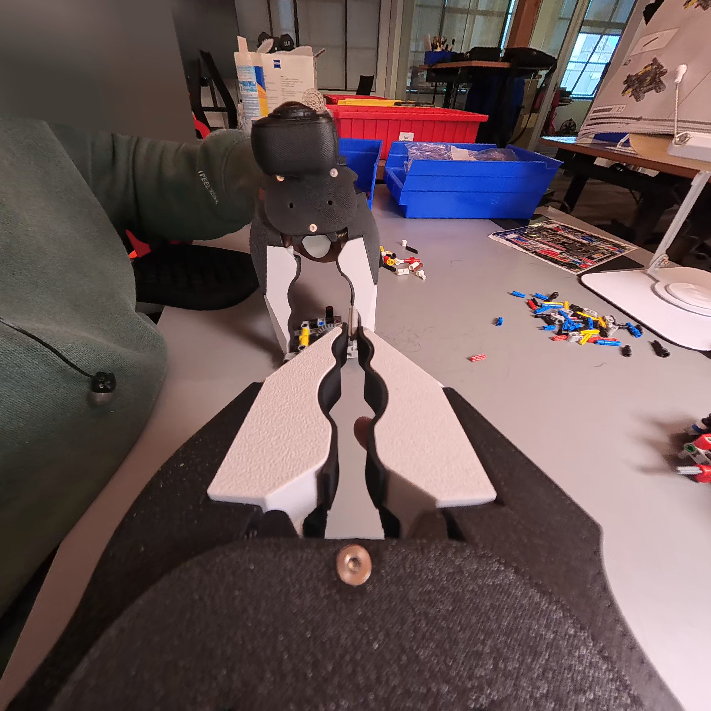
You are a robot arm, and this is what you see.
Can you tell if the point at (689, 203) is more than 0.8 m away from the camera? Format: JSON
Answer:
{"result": false}
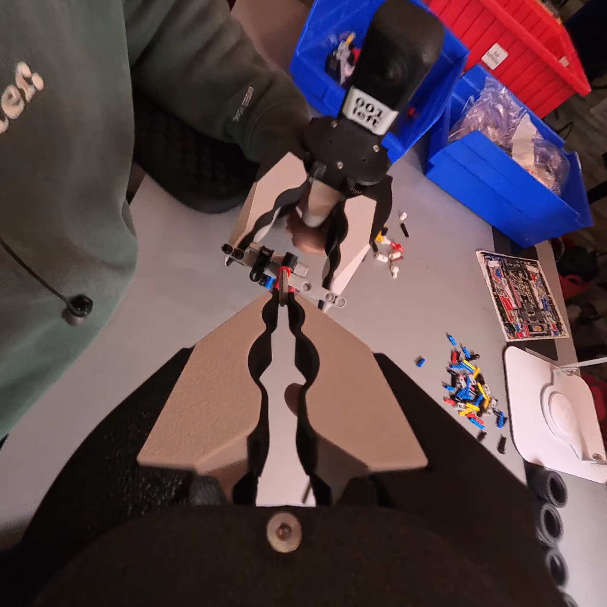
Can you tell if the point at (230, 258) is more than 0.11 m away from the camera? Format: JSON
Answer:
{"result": true}
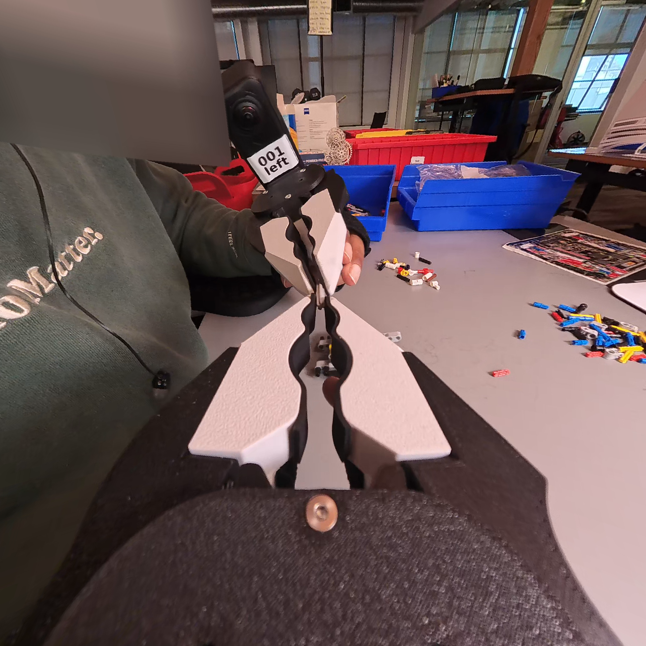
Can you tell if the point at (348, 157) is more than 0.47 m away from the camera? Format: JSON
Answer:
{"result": true}
